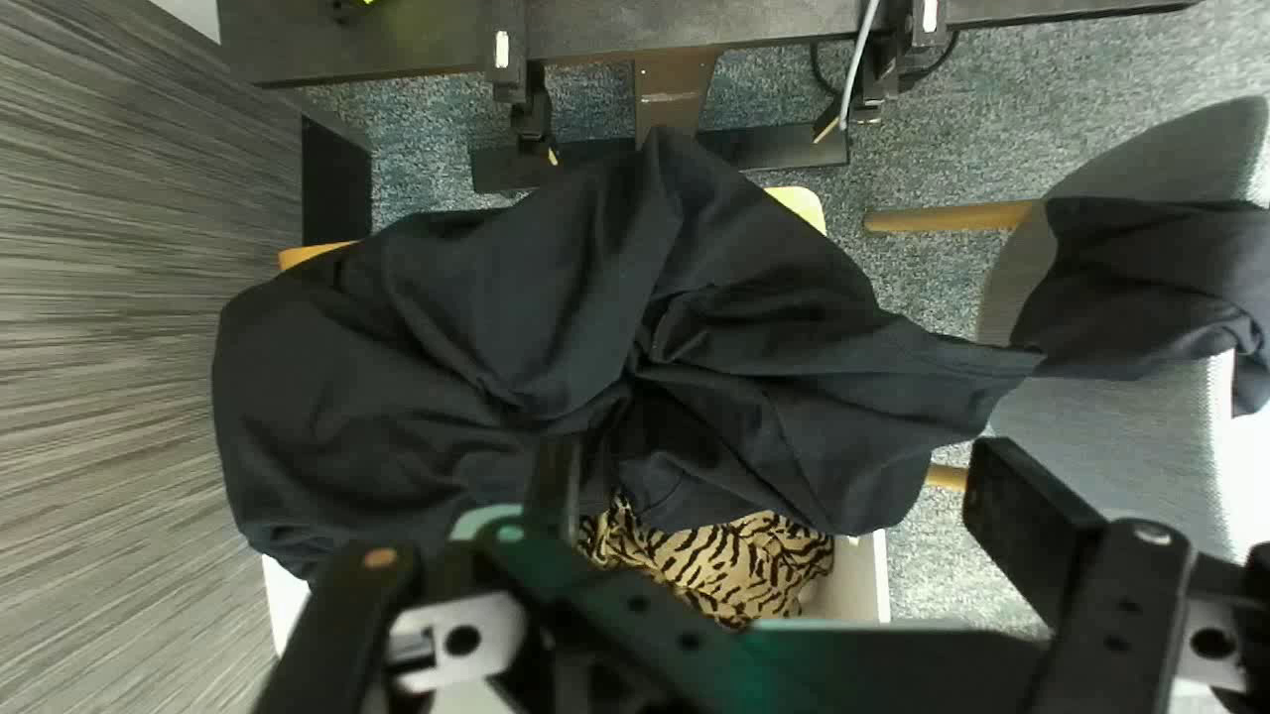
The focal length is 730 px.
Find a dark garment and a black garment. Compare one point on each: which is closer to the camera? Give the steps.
Dark garment: at (1148, 298), depth ≈ 48.5 cm
Black garment: at (646, 318), depth ≈ 41.9 cm
Comparison: 41.9 < 48.5
Closer to the camera: black garment
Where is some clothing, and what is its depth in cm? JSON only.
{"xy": [738, 566], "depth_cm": 51.3}
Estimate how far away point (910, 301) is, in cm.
121.3
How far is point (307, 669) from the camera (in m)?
0.086
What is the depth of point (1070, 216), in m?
0.562
